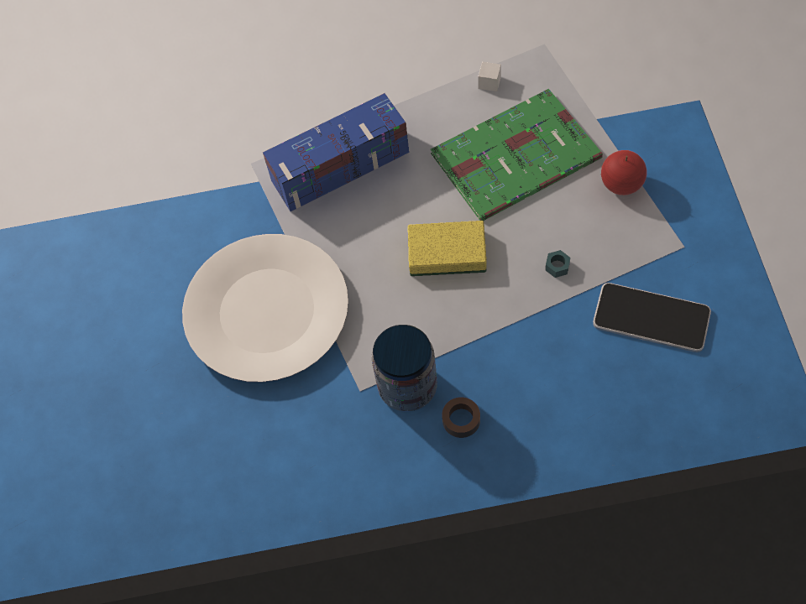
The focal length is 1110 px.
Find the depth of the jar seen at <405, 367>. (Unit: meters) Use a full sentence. From where the picture was taken, the jar seen at <405, 367> is about 1.40 m away.
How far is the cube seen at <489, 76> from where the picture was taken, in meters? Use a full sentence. Looking through the camera, the cube seen at <489, 76> is about 1.71 m away.
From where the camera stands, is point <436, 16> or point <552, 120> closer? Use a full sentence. When point <436, 16> and point <552, 120> are compared by distance to the camera, the closer is point <552, 120>.
